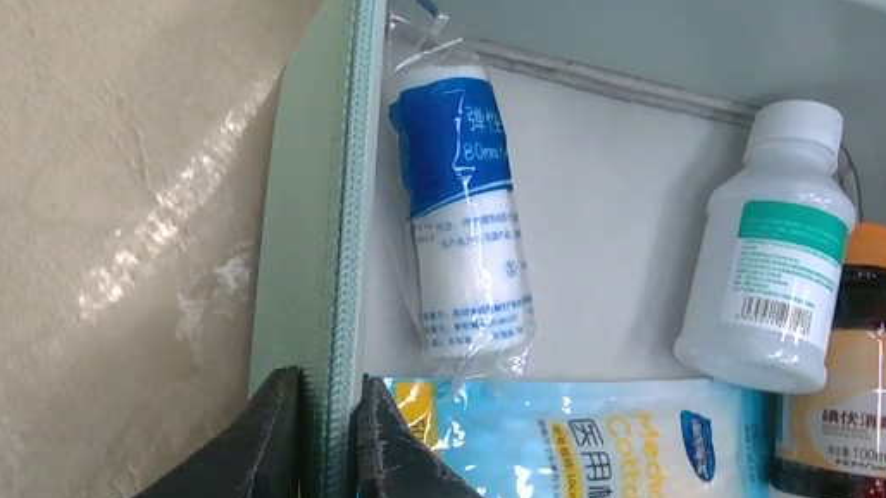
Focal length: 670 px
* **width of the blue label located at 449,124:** 3.1 cm
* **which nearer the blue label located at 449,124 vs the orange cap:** the blue label
